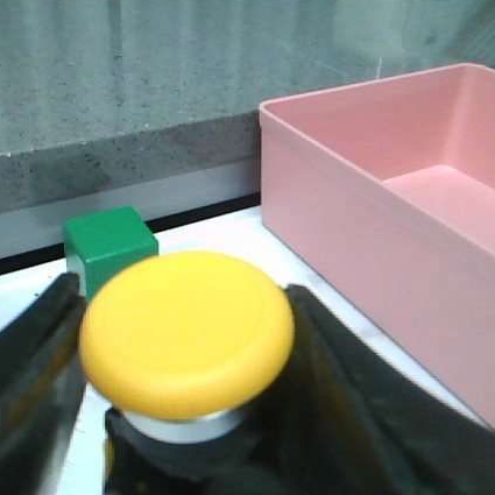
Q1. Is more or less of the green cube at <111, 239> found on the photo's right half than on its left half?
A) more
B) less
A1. B

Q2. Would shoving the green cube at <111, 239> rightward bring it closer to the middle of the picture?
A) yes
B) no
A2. A

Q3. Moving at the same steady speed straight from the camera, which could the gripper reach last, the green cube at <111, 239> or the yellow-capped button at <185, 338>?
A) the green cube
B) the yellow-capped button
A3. A

